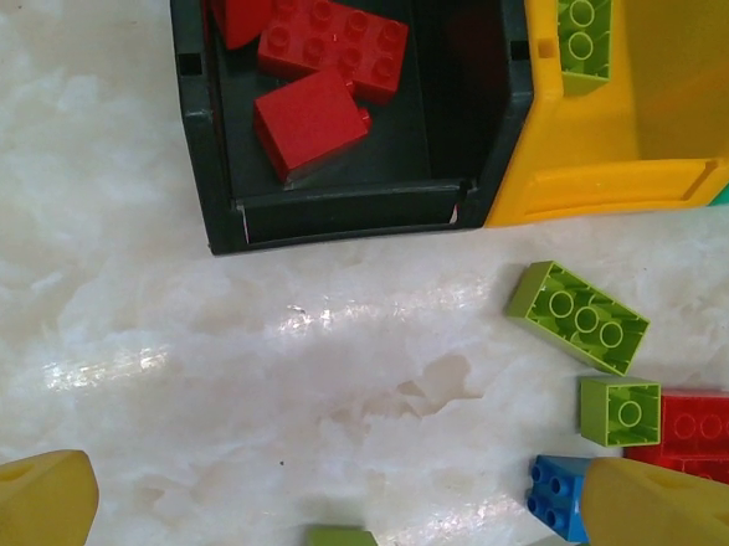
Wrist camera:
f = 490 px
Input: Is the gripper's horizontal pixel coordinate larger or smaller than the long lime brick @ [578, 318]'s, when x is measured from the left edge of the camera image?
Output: smaller
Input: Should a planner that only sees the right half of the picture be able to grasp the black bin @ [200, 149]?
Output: no
